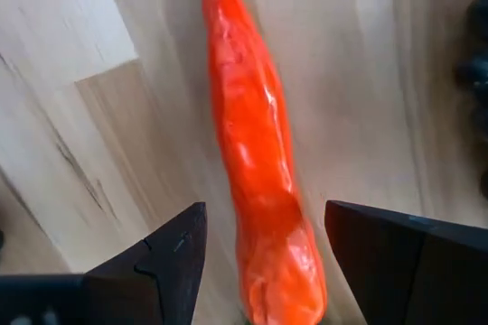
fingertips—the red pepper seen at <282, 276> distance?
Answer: It's 1.0 inches.
